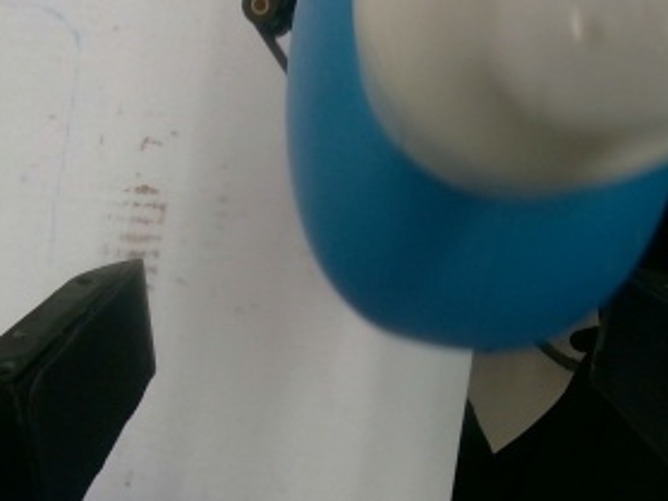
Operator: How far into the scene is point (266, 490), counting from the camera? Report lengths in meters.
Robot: Roughly 0.354 meters.
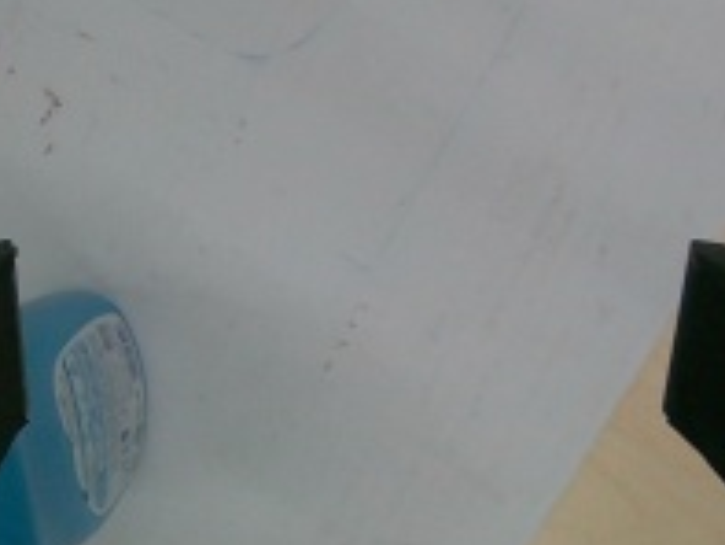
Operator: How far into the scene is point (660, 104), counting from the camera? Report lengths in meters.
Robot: Roughly 0.360 meters.
